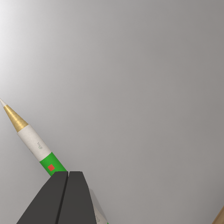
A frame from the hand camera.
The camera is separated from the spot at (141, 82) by 18.9 centimetres.
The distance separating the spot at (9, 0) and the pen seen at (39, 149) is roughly 10.6 centimetres.
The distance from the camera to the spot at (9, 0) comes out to 15.8 centimetres.
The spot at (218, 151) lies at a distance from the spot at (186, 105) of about 5.0 centimetres.
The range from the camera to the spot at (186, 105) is 20.3 centimetres.
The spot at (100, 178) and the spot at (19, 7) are 13.4 centimetres apart.
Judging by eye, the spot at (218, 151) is 20.9 centimetres from the camera.
